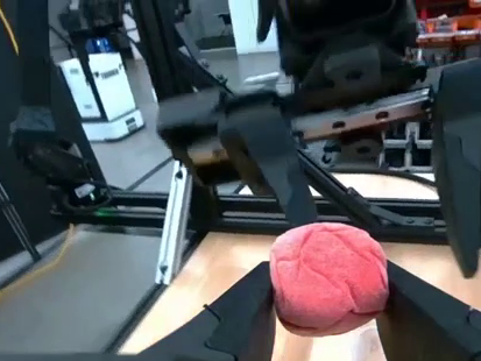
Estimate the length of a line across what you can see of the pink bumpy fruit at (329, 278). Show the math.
Actual size ≈ 2.6 cm
Edges: (325, 223), (333, 333)
Size in pixels = √((333 − 325)² + (333 − 223)²) = 110 px
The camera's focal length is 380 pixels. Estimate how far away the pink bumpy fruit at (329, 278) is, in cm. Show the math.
Depth = focal length × actual size ÷ size in pixels = 380 × 2.6 ÷ 110 = 9.0 cm
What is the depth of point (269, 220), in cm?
49.3
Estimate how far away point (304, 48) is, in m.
0.163
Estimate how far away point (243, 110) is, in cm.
16.4
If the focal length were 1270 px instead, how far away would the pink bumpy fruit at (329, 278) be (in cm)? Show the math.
Depth = focal length × actual size ÷ size in pixels = 1270 × 2.6 ÷ 110 = 30.0 cm
